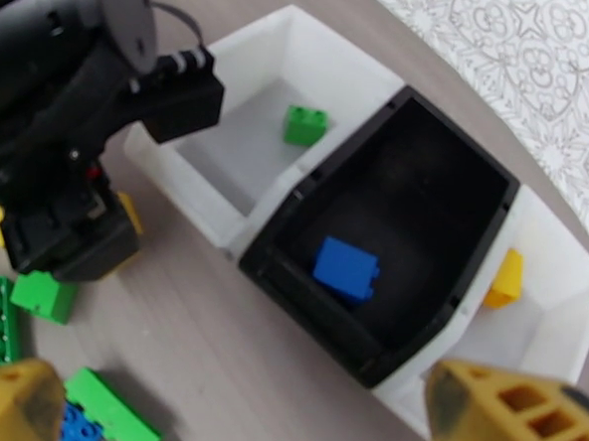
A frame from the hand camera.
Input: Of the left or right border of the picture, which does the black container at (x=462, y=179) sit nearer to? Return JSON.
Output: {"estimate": "right"}
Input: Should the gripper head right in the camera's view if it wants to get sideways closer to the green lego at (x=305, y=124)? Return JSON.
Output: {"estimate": "yes"}
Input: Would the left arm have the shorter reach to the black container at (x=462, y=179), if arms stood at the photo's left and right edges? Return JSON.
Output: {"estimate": "no"}
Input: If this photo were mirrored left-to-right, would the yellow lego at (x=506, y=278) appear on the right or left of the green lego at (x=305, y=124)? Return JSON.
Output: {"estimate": "left"}
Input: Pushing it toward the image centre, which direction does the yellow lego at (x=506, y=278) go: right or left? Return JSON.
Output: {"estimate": "left"}
